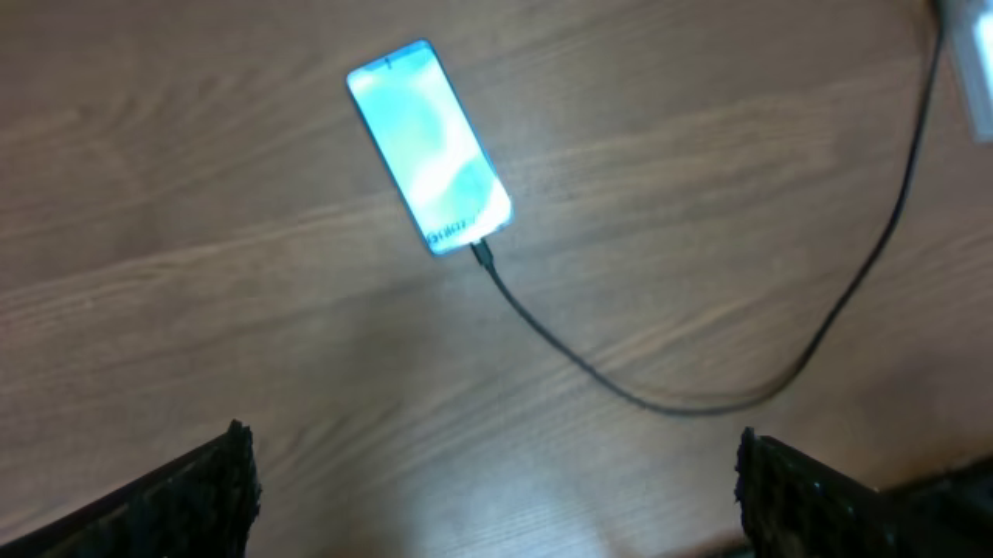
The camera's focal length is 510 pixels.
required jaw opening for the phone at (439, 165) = 7.1 cm.
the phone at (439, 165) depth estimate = 40.0 cm.
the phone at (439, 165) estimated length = 16.0 cm.
